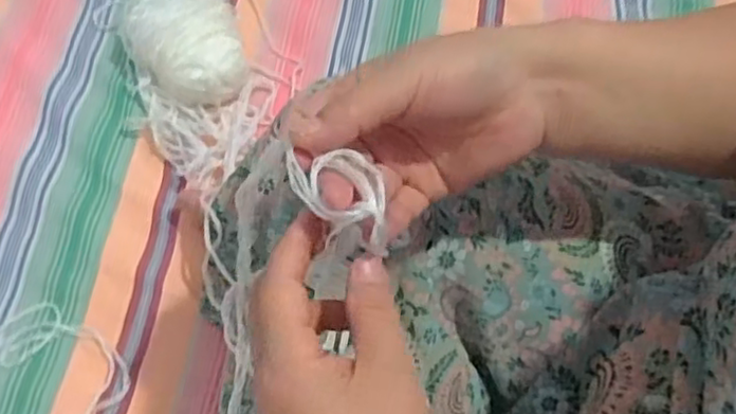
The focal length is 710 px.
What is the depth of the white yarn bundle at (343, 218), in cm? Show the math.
Edge pixels: (365, 154), (365, 251)
Real span ≈ 4.0 cm
Apparent span = 251 - 154 = 97 px
Depth = focal length · real span / apparent span = 710 · 4.0 / 97 = 29.3 cm
